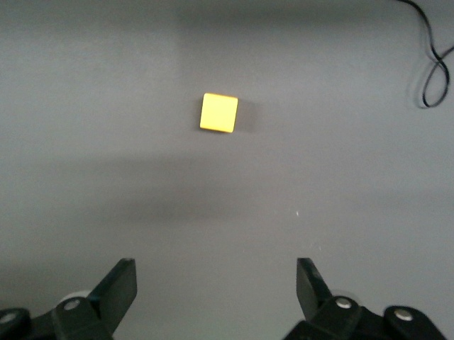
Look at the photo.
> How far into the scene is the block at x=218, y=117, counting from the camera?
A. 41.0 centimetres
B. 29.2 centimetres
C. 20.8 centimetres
A
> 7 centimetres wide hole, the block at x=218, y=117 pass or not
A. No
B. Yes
B
